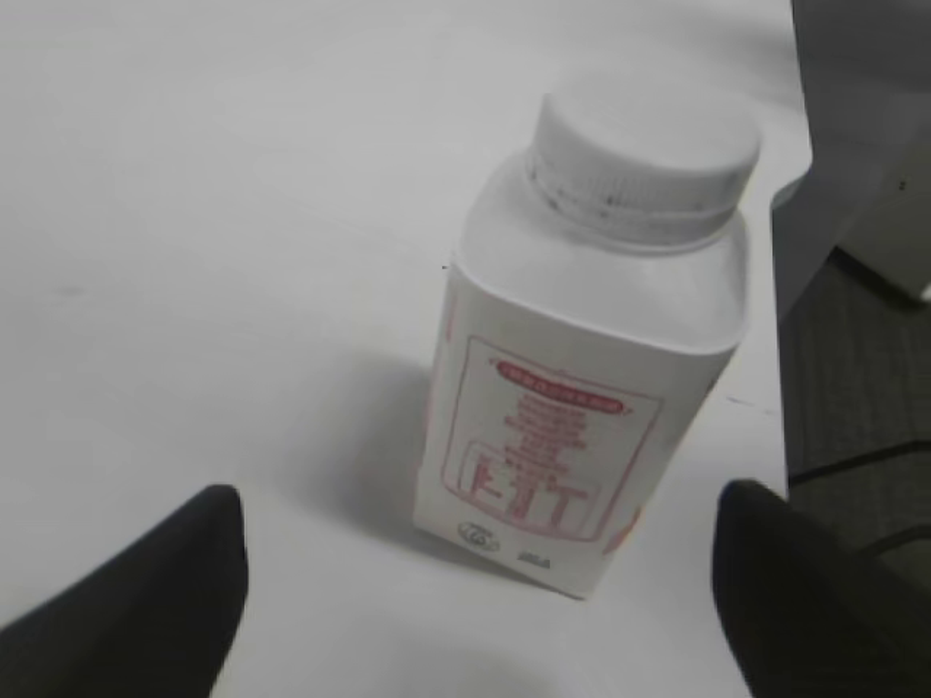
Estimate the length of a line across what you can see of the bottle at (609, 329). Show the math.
Physical size ~ 5.0 cm
Endpoints: (454, 258), (716, 378)
Size in pixels = sqrt((716 - 454)**2 + (378 - 258)**2) = 288 px
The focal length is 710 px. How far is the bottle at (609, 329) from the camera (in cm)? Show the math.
Distance = focal length * physical size / size in pixels = 710 * 5.0 / 288 = 12.3 cm
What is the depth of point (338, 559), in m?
0.18
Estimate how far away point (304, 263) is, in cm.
24.6
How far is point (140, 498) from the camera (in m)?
0.18
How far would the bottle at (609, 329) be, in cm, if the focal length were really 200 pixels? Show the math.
Distance = focal length * physical size / size in pixels = 200 * 5.0 / 288 = 3.5 cm
